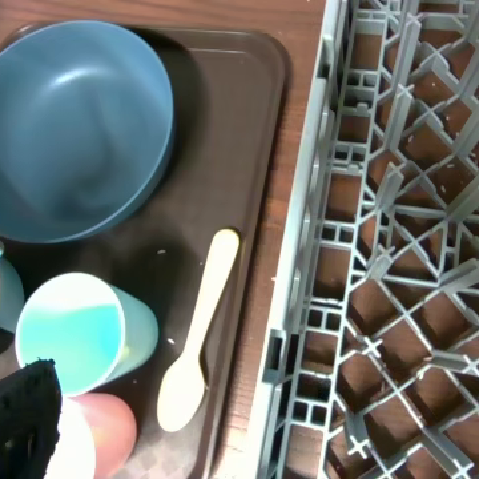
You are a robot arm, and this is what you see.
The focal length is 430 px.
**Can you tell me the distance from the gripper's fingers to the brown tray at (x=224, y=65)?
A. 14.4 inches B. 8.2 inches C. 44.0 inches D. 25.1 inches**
A

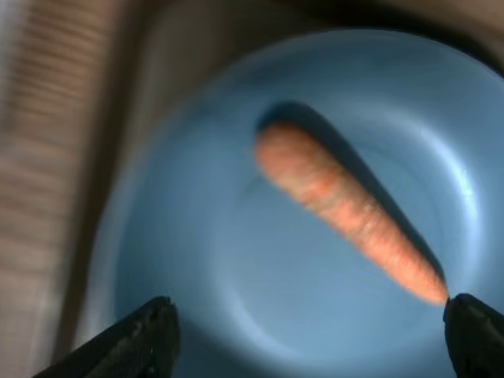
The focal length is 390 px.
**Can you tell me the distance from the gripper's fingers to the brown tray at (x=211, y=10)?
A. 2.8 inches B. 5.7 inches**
B

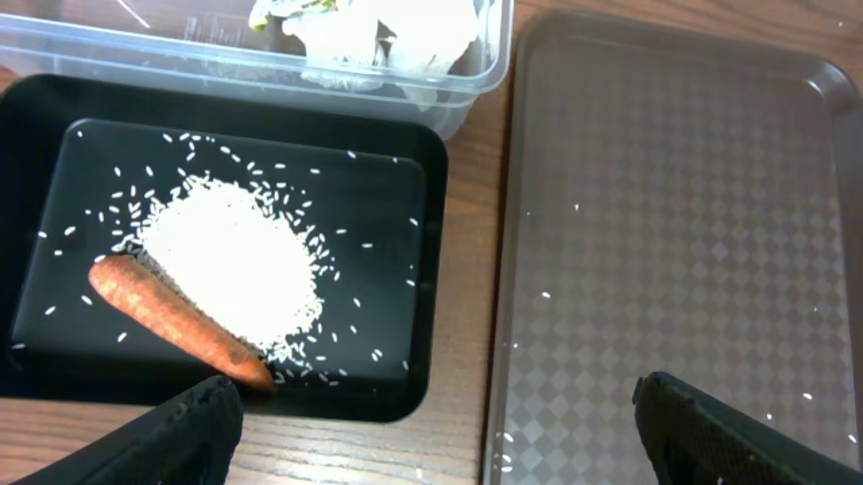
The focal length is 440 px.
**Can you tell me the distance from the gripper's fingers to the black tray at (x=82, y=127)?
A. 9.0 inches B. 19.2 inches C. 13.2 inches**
C

